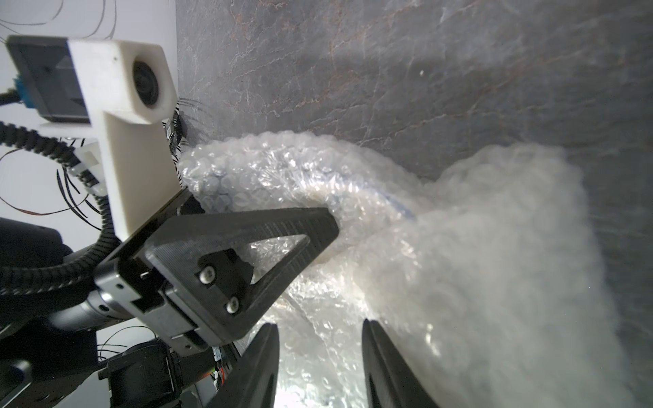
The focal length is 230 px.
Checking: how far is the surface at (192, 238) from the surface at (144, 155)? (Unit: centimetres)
5.2 cm

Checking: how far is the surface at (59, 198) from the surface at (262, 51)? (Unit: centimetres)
52.1 cm

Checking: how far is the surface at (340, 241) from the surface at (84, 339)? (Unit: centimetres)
17.2 cm

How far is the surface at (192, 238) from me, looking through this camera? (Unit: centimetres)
9.5 cm

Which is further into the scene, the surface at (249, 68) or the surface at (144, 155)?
the surface at (249, 68)

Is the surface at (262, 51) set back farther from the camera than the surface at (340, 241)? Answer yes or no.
yes

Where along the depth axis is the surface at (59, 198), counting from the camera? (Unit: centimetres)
44.4 cm

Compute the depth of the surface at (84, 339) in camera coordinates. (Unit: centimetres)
14.3 cm

